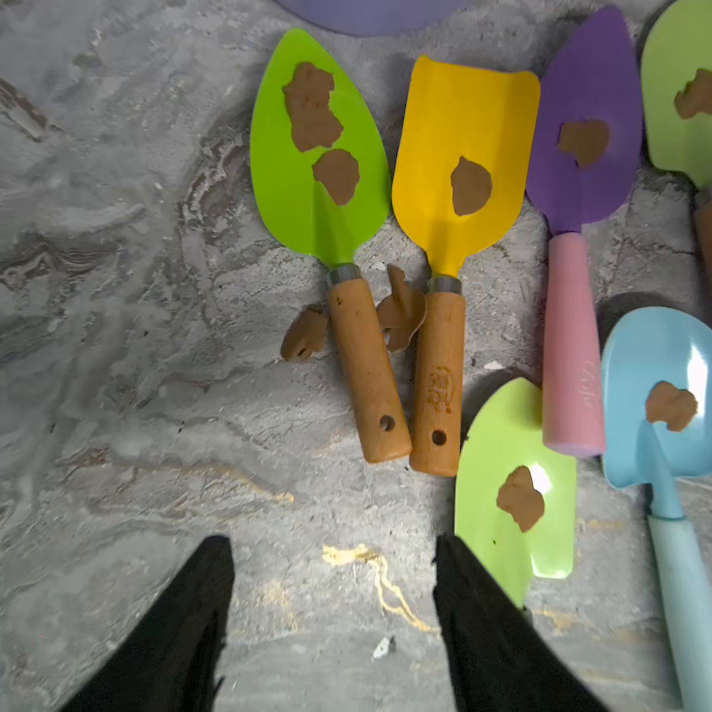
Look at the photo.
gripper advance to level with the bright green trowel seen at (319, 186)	0.16 m
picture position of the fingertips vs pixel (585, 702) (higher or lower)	higher
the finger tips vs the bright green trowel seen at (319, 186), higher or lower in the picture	lower
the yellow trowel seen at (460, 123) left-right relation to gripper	right
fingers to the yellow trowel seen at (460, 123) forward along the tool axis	0.17 m
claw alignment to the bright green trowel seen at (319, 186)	0.01 m left; 0.06 m up
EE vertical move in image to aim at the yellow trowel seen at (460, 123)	up
